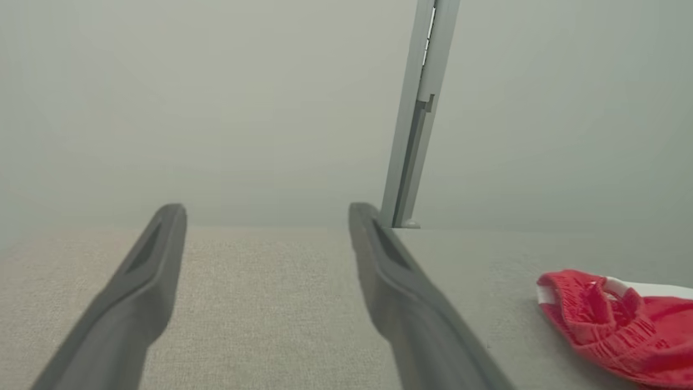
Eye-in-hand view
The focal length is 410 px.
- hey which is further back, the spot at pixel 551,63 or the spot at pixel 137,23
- The spot at pixel 551,63.
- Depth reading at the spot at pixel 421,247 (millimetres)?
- 505 millimeters.
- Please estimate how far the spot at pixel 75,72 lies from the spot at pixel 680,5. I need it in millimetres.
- 1137 millimeters.
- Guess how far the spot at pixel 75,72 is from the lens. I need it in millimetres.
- 691 millimeters.
